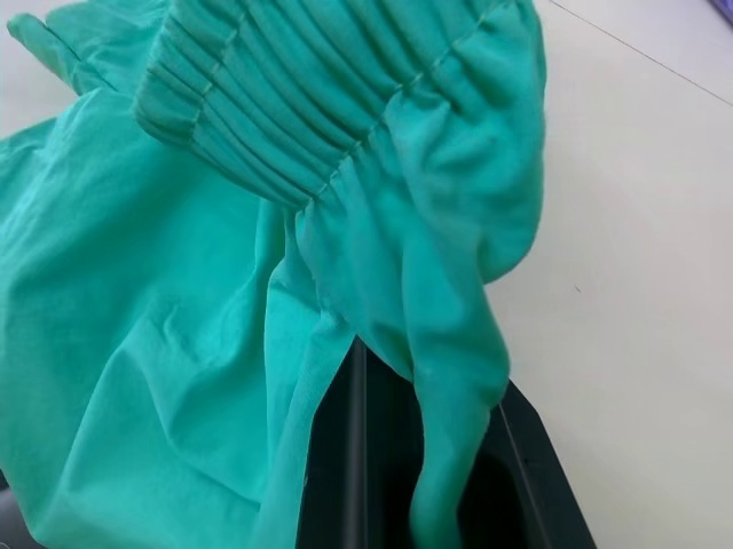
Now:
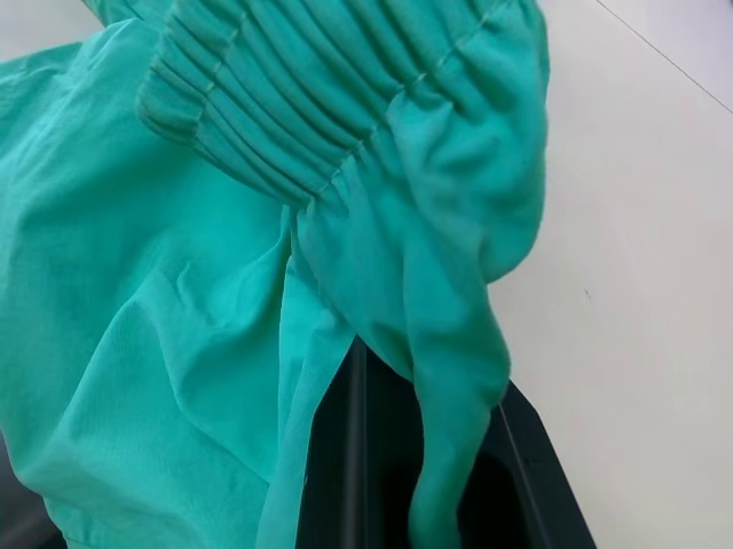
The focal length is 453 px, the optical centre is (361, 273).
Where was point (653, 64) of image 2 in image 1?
[608, 51]
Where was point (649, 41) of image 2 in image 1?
[602, 30]
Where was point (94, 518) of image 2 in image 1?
out of view
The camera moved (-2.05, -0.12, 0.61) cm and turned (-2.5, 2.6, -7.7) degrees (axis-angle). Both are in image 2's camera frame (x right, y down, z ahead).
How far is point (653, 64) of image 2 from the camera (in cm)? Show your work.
Match in image 1: (608, 51)
Lens distortion: small
Without the rotation = (608, 51) rotated by (2.5, -2.6, 7.7) degrees = (615, 66)
Shift in x = 615 - 653 = -38 px
Pixels from centre = 615 - 361 = 254 px
Depth = (focal length * move right - pixels from centre * move ahead) / shift = (453 * (-2.05) - 254 * 0.61) / (-38) = (-928.65 - 154.94) / (-38) = -1083.59 / (-38) = 28.5 cm
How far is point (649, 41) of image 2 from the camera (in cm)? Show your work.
Match in image 1: (602, 30)
Lens distortion: small
Without the rotation = (602, 30) rotated by (2.5, -2.6, 7.7) degrees = (613, 44)
Shift in x = 613 - 649 = -36 px
Pixels from centre = 613 - 361 = 252 px
Depth = (focal length * move right - pixels from centre * move ahead) / shift = (453 * (-2.05) - 252 * 0.61) / (-36) = (-928.65 - 153.72) / (-36) = -1082.37 / (-36) = 30.1 cm
